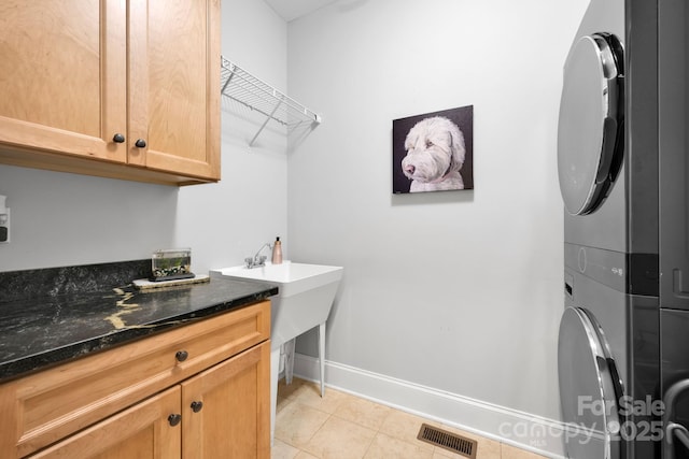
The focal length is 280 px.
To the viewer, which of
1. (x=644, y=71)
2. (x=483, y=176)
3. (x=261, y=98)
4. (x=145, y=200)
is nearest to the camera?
(x=644, y=71)

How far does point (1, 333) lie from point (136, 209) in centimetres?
74

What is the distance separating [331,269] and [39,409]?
145cm

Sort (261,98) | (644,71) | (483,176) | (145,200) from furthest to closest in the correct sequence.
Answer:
(261,98)
(483,176)
(145,200)
(644,71)

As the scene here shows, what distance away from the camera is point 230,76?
1542 millimetres

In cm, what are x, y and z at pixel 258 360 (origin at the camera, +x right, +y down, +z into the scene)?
(-34, 53, 113)

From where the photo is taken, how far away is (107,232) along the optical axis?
123cm

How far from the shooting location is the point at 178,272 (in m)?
1.38

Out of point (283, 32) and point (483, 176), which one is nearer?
point (483, 176)

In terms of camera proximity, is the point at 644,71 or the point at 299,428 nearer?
the point at 644,71

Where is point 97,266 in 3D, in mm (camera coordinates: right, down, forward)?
(-1043, 155, 1188)

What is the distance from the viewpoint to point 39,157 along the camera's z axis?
2.99 ft

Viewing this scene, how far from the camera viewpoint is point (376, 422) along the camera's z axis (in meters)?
1.70

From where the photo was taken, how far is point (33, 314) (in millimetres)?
852

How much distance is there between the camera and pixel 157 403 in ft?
2.60

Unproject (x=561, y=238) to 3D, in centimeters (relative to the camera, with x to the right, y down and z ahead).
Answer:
(110, 4, 143)

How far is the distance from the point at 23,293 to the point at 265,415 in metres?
0.98

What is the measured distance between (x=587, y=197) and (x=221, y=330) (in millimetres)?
1266

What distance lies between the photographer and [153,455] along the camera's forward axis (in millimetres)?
790

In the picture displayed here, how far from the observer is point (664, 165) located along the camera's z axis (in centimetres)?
66

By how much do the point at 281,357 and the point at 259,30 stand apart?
2.40m

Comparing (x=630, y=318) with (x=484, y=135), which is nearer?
(x=630, y=318)

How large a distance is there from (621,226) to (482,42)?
1.39 m
